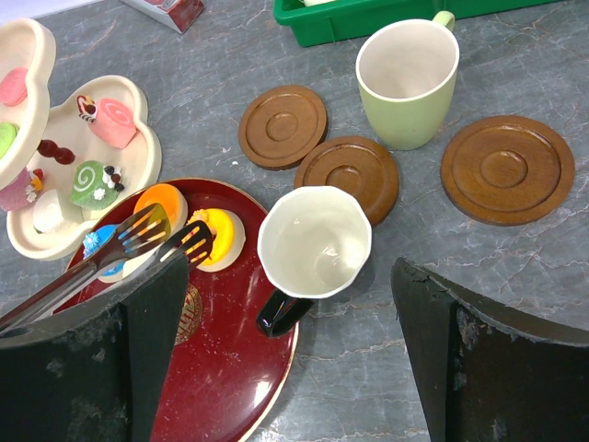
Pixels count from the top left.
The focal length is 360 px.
Suppose the black mug located at (313, 241) stays put and the smooth pale green mug located at (405, 75) gets nudged away from it. Seen from the camera, does the smooth pale green mug located at (405, 75) slide left or right? Answer: Right.
If the smooth pale green mug located at (405, 75) is towed to the left on screen, is it being pulled toward the black mug located at (313, 241)? Answer: Yes.
